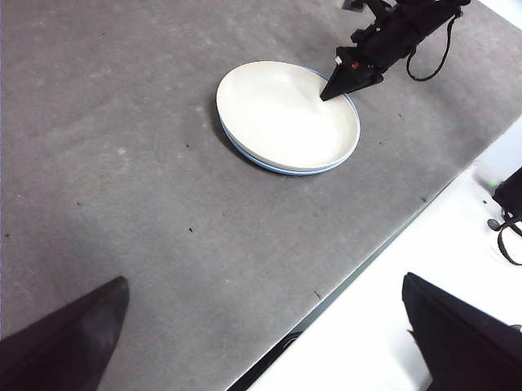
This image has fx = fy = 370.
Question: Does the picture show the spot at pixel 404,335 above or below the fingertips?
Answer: below

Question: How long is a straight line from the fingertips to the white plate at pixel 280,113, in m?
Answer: 0.437 m

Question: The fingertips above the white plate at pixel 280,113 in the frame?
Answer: no

